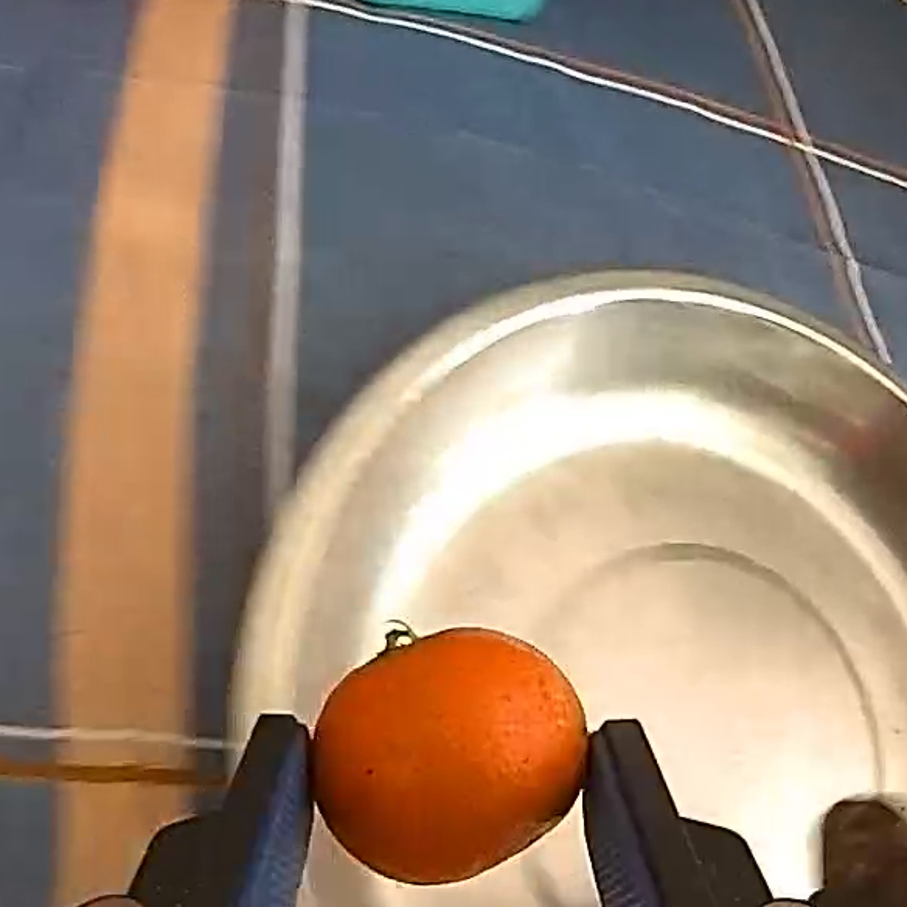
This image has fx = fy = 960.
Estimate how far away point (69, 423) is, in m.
0.193
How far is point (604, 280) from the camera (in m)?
0.222
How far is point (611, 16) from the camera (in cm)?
32.6
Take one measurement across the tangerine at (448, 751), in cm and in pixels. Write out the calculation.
True size ≈ 3.2 cm
Edge pixels: (441, 885), (456, 628)
Size in pixels = √((456 - 441)² + (885 - 628)²) = 257 px
